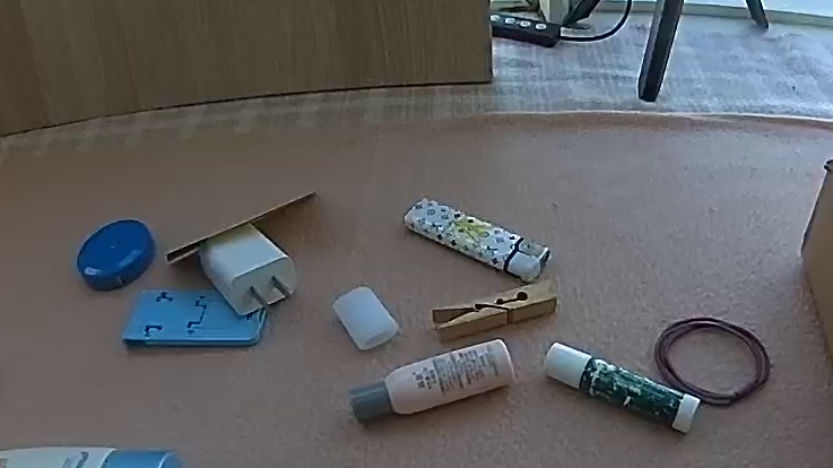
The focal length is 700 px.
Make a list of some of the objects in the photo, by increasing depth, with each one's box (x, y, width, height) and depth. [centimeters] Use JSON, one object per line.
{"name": "white lotion bottle", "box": [349, 339, 164, 84], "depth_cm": 29.3}
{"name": "green glue stick", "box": [545, 343, 155, 90], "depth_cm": 29.4}
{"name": "white power adapter", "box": [198, 224, 98, 91], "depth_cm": 32.8}
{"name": "wooden clothespin", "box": [432, 279, 125, 61], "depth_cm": 32.9}
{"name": "blue card", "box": [123, 288, 143, 58], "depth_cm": 33.9}
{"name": "blue round lid", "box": [77, 219, 78, 72], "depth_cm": 36.8}

